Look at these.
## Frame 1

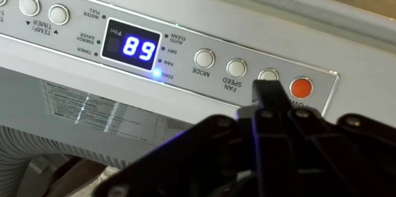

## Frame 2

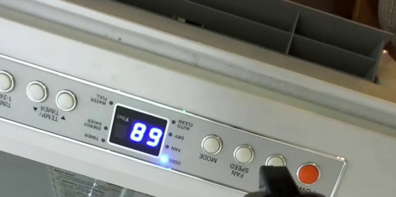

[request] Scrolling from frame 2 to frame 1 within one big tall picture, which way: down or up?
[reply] Down
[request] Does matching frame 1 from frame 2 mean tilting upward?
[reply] No
